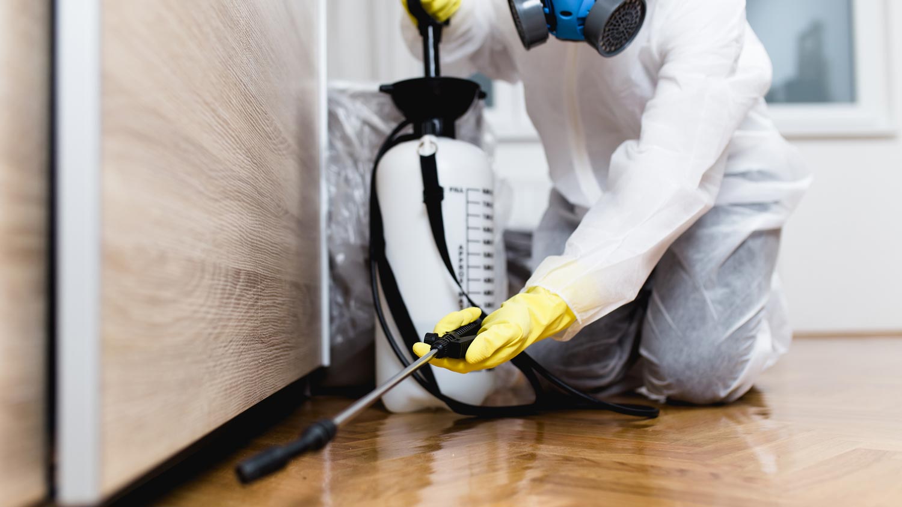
The yellow rubber glove at (505, 328) or the black carry strap: which one is farther away from the camera?
[A] the black carry strap
[B] the yellow rubber glove
Answer: [A]
